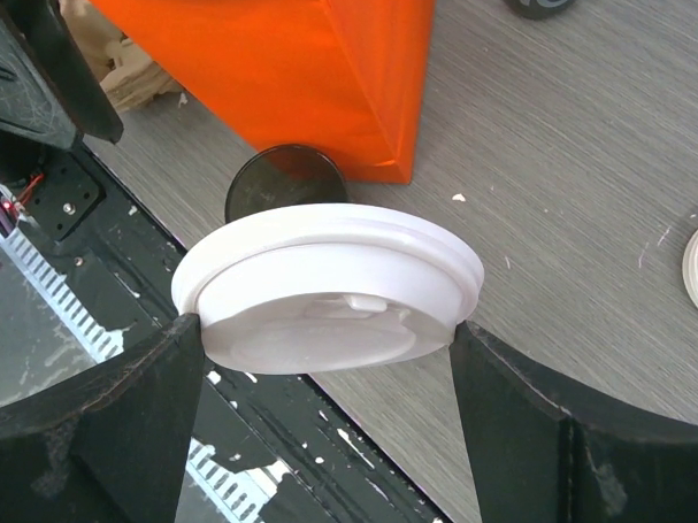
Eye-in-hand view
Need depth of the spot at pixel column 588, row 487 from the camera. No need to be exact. 7 cm
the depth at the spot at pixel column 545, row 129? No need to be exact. 41 cm
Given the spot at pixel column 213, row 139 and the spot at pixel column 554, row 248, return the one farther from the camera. the spot at pixel column 213, row 139
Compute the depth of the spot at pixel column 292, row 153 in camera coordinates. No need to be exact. 34 cm
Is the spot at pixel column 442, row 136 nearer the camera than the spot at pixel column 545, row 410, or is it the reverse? the spot at pixel column 545, row 410
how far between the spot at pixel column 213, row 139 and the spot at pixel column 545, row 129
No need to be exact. 29 cm
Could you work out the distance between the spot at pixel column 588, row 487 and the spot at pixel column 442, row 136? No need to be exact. 38 cm
